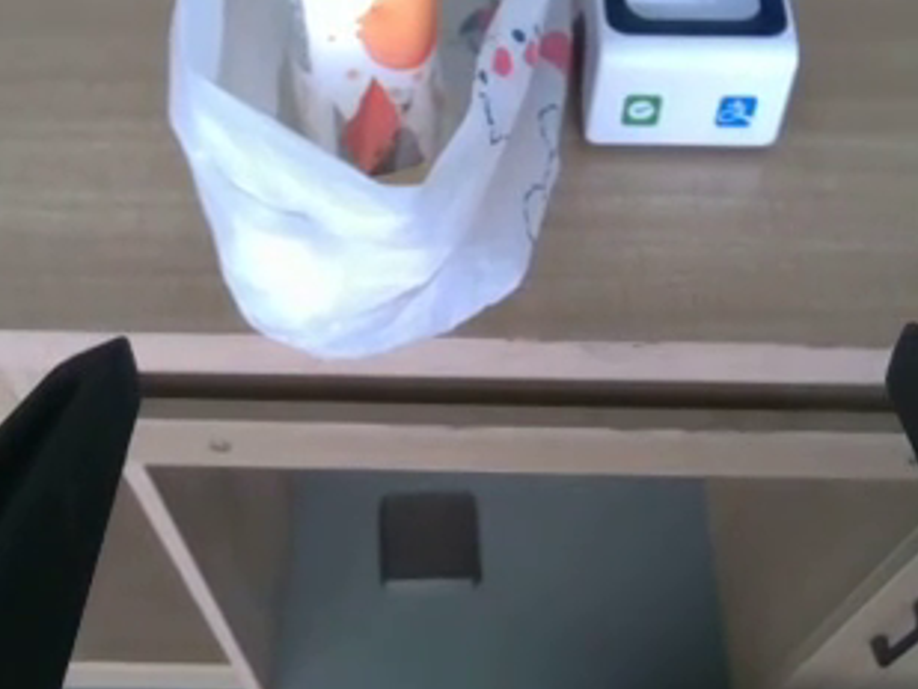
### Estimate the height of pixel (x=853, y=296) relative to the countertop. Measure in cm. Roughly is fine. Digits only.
0

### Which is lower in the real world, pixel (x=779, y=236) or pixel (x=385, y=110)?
pixel (x=779, y=236)

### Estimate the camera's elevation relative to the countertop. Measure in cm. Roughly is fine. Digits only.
34

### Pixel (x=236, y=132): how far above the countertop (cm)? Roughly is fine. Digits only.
11

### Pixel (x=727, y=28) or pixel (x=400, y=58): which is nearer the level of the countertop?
pixel (x=727, y=28)

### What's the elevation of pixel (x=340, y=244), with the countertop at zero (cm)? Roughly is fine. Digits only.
9

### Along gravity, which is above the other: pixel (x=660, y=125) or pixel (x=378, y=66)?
pixel (x=378, y=66)

